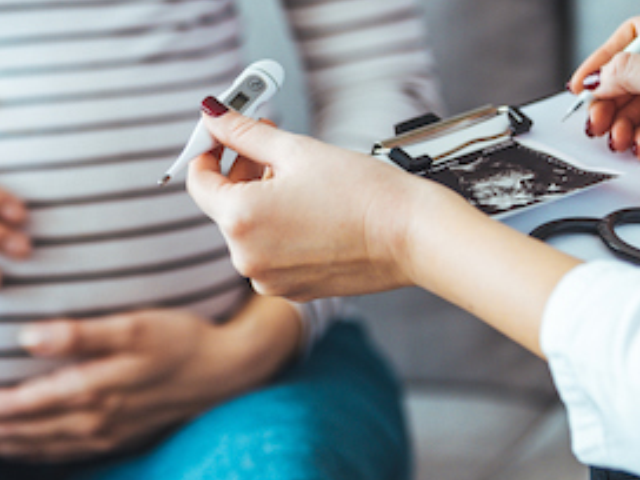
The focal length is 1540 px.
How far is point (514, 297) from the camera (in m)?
0.713
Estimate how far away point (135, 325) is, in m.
1.032
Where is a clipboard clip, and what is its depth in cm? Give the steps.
Location: (448, 128)
Edge pixels: (372, 151), (528, 116)
Span in pixels = √((528 - 372)² + (151 - 116)²) = 160 px
Real span ≈ 8.8 cm
Depth = focal length × real span / span in pixels = 1540 × 8.8 / 160 = 84.7 cm
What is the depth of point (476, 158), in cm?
82.9
